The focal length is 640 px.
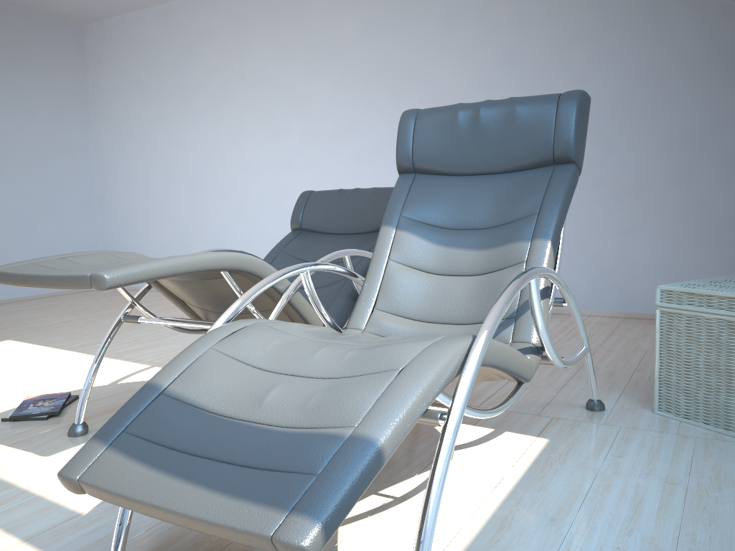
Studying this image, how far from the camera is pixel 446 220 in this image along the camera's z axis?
2389 mm

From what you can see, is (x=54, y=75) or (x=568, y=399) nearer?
(x=568, y=399)

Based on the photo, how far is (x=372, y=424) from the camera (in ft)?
3.81

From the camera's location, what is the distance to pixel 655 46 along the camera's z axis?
13.9 feet

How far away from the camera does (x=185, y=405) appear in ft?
4.58

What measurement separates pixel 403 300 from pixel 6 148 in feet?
18.6

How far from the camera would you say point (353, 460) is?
1093 millimetres

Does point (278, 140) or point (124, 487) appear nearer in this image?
point (124, 487)

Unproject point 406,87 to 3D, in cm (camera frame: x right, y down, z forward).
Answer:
(32, -153, 517)

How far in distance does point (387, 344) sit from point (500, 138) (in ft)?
4.04

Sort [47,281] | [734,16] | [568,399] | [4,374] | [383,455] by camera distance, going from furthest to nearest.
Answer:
[734,16] > [4,374] > [568,399] > [47,281] > [383,455]

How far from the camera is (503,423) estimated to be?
246 centimetres

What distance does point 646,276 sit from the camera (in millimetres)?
4422

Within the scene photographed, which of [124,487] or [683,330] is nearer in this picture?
[124,487]

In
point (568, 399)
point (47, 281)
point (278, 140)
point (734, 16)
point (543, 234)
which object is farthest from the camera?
point (278, 140)

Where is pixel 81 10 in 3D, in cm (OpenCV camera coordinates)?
(-293, -272, 652)

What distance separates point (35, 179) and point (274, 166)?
2.65m

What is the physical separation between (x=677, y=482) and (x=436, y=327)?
86 cm

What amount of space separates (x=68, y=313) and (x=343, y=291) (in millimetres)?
3698

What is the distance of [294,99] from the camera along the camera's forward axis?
5.73m

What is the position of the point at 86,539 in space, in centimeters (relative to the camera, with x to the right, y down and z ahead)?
(-74, 70, 168)

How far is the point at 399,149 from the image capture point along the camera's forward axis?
8.46 feet

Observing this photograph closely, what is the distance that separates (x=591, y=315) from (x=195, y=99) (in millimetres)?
4267
